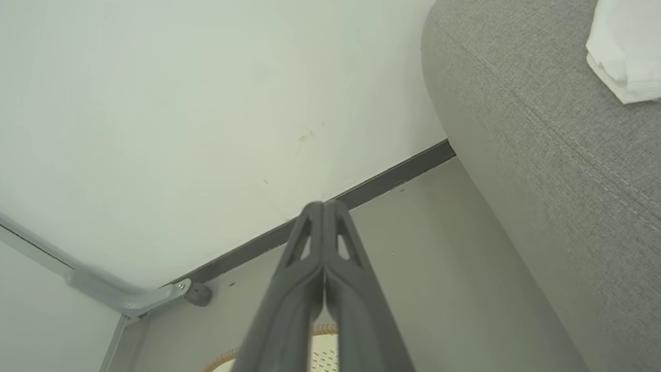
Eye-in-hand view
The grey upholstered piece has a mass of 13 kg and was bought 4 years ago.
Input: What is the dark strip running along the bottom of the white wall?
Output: a baseboard
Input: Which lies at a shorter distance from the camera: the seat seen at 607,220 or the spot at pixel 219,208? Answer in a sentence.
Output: When the seat seen at 607,220 and the spot at pixel 219,208 are compared by distance to the camera, the closer is the seat seen at 607,220.
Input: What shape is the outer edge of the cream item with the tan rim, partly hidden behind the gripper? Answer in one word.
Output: curved
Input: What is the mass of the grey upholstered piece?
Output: 13 kg
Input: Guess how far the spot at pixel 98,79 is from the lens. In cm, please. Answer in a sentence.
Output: The spot at pixel 98,79 appears at a camera distance of 60.5 centimetres.
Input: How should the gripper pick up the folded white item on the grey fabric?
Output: pinch it gently by an edge
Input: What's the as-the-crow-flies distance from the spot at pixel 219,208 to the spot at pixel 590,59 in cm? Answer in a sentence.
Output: The estimated distance from the spot at pixel 590,59 to the spot at pixel 219,208 is 71.3 centimetres.
